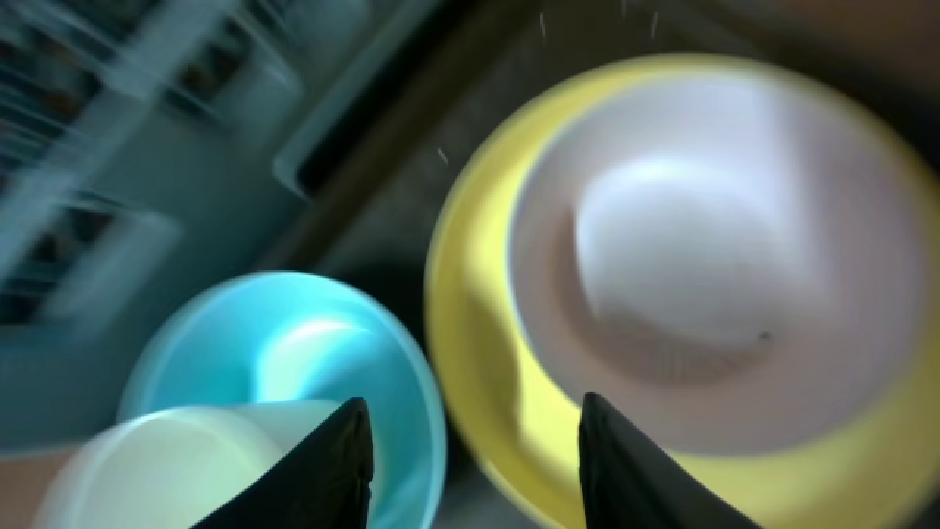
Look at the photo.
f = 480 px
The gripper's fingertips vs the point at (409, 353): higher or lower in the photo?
Lower
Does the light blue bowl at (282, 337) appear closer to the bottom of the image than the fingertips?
No
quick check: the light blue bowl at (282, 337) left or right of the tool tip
Left
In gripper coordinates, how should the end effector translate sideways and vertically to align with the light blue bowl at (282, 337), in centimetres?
8.1 centimetres to the left; 4.6 centimetres down
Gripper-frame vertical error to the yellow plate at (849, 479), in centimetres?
6.4 centimetres down
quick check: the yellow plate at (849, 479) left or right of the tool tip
Right
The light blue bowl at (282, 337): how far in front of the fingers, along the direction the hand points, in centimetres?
Roughly 10.5 centimetres
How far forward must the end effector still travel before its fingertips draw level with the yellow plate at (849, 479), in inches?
Roughly 1.8 inches
